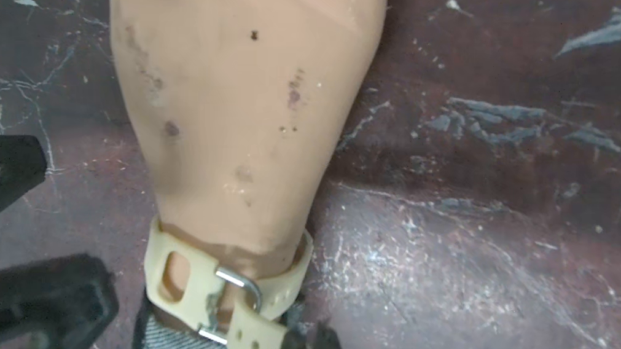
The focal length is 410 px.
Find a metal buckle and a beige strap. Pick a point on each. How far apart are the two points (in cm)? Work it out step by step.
Metal buckle: pixel (232, 278), depth ≈ 12.0 cm
Beige strap: pixel (252, 339), depth ≈ 10.5 cm
Offset across the image ≈ 1.2 cm
Depth offset = 12.0 − 10.5 = 1.5 cm
Total distance = √(offset across the image² + depth offset²) = √(1.2² + 1.5²) = 1.9 cm
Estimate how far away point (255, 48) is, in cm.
12.1
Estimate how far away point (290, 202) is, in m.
0.122
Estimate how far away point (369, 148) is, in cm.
15.1
